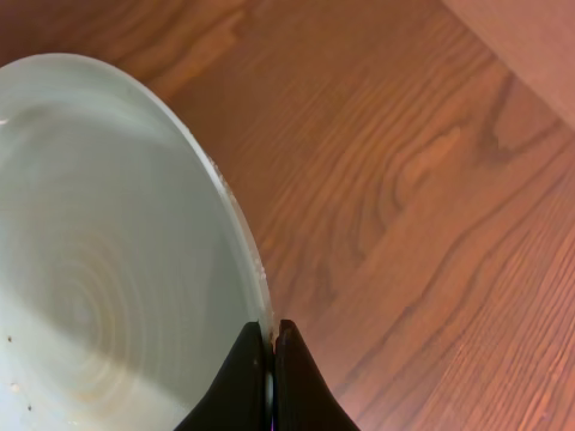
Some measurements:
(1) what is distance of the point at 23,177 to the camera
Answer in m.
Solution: 0.139 metres
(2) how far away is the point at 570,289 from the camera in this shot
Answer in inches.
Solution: 12.8 inches
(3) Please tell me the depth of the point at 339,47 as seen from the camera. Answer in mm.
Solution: 316 millimetres
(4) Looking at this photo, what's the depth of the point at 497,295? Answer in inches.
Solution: 12.0 inches
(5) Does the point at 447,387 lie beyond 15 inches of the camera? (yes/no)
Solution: no
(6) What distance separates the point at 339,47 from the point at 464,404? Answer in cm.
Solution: 28.3 centimetres
